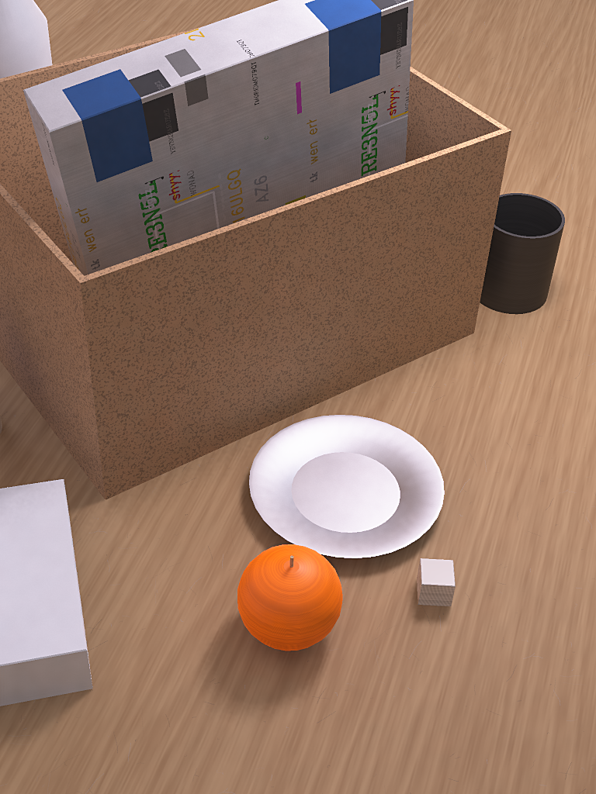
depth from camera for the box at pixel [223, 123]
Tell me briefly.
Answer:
The distance between the lens and the box at pixel [223, 123] is 33.0 inches.
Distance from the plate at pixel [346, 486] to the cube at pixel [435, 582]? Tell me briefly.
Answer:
Going straight from the cube at pixel [435, 582] to the plate at pixel [346, 486] covers 5.2 inches.
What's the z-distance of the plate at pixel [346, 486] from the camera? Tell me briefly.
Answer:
From where the picture was taken, the plate at pixel [346, 486] is about 36.9 inches away.
